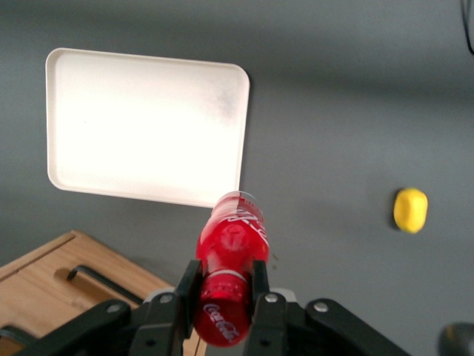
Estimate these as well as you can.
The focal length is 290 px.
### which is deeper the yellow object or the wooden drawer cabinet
the yellow object

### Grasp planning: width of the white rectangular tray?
26.7 centimetres

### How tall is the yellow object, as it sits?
4.8 centimetres

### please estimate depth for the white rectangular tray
54.6 centimetres

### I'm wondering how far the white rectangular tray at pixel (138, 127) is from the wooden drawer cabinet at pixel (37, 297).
32.0 centimetres

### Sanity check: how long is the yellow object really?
8.3 centimetres

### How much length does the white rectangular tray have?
38.6 centimetres

